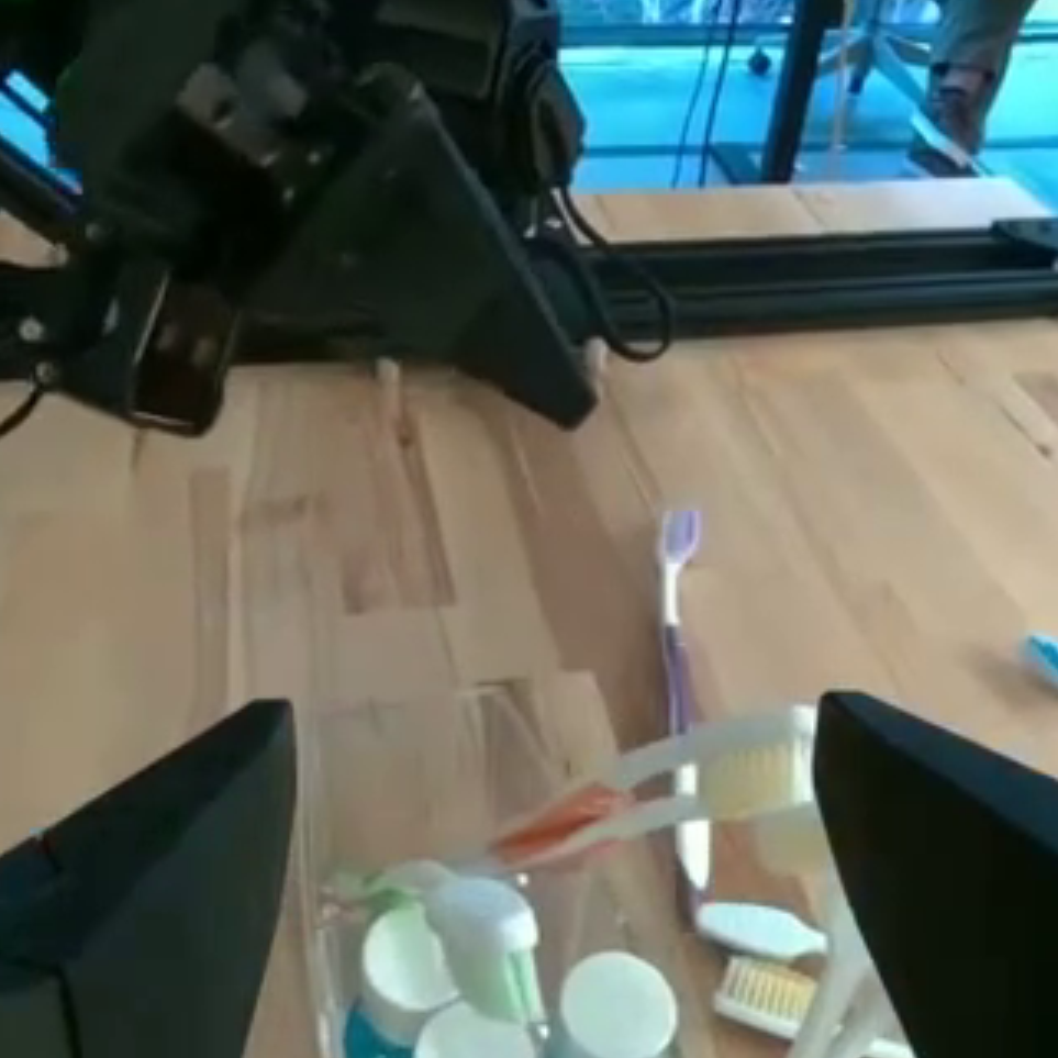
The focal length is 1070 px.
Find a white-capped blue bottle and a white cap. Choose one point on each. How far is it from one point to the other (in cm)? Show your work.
White-capped blue bottle: pixel (403, 990), depth ~ 20.4 cm
White cap: pixel (617, 1016), depth ~ 20.2 cm
Difference in the image plane ~ 4.1 cm
Depth difference = 20.4 - 20.2 = 0.2 cm
Distance = sqrt(difference in the image plane**2 + depth difference**2) = sqrt(4.1**2 + 0.2**2) = 4.1 cm
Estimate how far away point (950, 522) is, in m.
0.46
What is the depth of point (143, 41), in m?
0.20
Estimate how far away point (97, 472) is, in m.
0.46
